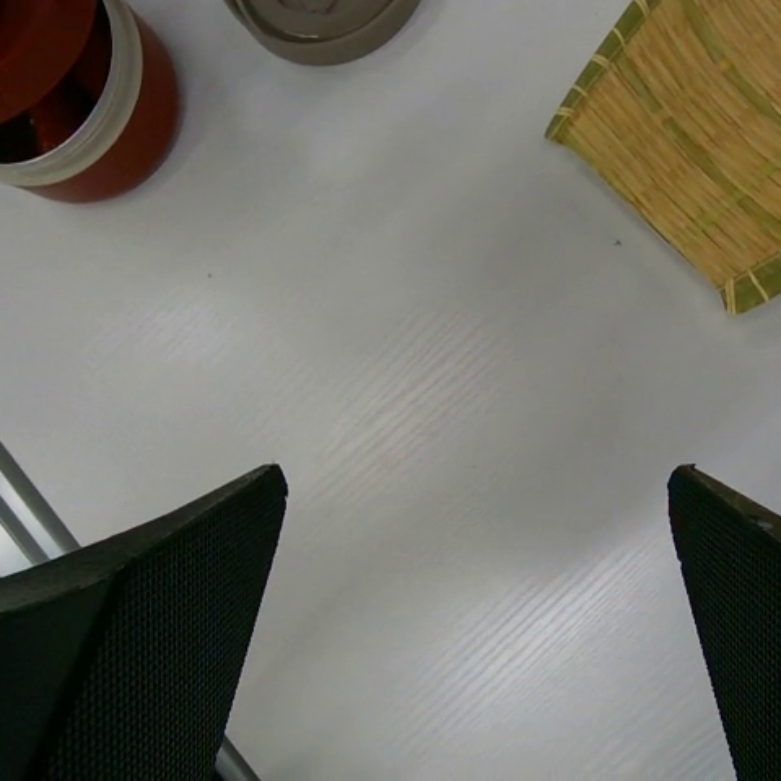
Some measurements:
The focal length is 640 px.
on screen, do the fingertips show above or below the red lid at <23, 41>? below
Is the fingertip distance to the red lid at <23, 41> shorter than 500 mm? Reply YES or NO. YES
